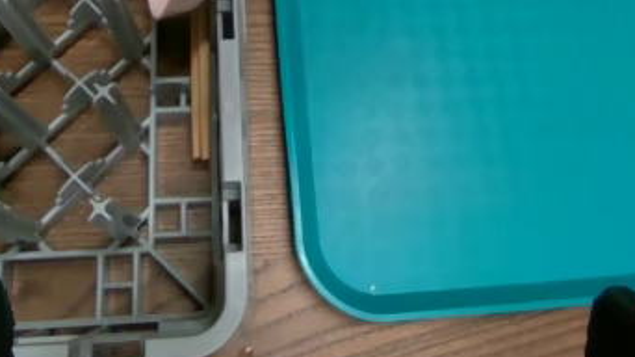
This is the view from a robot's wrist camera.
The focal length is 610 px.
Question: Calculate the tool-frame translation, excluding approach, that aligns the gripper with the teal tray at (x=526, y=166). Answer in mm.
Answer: Right by 141 mm, down by 134 mm

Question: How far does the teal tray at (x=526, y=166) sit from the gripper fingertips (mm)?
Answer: Approx. 317 mm

